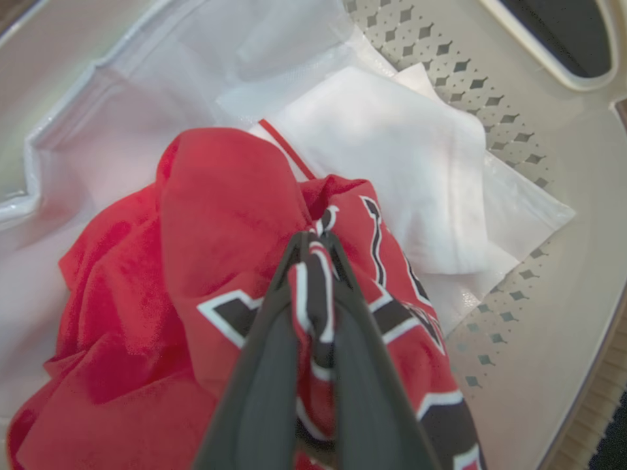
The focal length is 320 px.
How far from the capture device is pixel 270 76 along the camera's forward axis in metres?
0.178

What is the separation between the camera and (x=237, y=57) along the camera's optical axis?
15.8 centimetres

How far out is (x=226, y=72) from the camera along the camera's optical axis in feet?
0.528

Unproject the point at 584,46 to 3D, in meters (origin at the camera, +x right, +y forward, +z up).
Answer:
(0.113, 0.126, 0.078)

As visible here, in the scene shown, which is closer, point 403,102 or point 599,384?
point 599,384

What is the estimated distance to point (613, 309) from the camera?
0.135m

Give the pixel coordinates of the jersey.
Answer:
(213,216)

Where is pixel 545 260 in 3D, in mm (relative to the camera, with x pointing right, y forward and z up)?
(126, 173, -14)

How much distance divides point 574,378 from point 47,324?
0.749ft

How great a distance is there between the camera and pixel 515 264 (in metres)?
0.186

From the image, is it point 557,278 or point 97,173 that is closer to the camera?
point 97,173

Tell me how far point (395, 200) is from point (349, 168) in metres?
0.032

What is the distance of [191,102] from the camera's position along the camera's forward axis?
0.517 feet

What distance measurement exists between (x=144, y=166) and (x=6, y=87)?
0.218 feet

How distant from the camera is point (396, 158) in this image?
0.596 feet

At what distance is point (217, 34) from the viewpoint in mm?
142

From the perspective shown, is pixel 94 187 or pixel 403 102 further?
pixel 403 102

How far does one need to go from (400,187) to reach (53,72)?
0.163 metres
